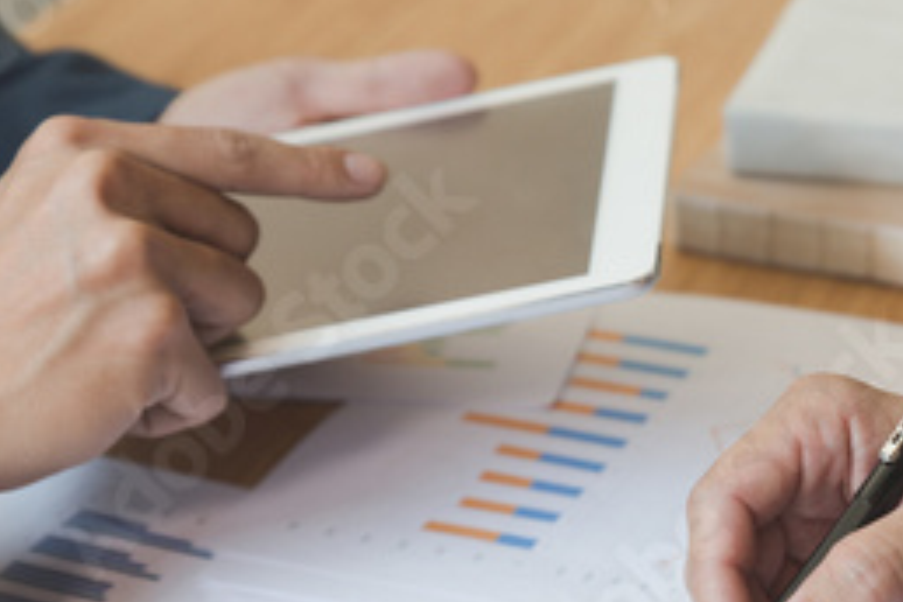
Distance of the black ballpoint pen at (852, 519) from the lens? (in centimetres) Tell me briefly. Answer: Approximately 71.2 centimetres.
Distance of the white tablet at (470, 218) from the lens? (in centimetres) Tell me briefly. Answer: Approximately 80.5 centimetres.
Distance of pixel (323, 551) from the lens? (in centimetres) Tell me briefly. Answer: Approximately 78.0 centimetres.
Distance of pixel (624, 330) from the lens? (in centimetres) Tell me briefly. Answer: Approximately 86.3 centimetres.
